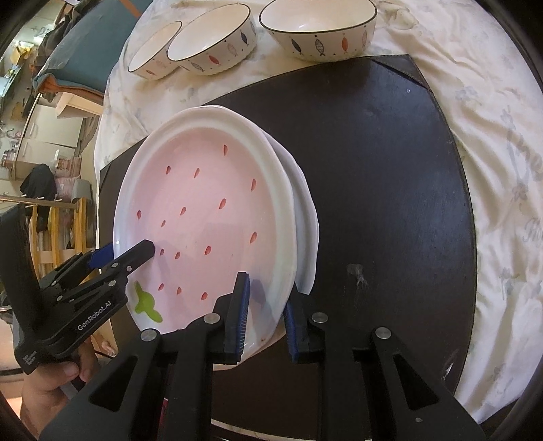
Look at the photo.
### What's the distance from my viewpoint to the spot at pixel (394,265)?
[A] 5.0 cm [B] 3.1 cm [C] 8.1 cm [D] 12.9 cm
D

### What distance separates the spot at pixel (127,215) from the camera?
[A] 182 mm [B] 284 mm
A

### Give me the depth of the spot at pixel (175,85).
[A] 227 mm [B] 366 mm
A

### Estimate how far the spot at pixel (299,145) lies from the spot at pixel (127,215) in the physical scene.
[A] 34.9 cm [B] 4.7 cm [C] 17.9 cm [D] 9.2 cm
C

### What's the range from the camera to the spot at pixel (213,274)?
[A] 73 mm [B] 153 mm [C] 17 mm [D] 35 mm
B

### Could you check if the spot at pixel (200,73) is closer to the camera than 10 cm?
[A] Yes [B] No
B

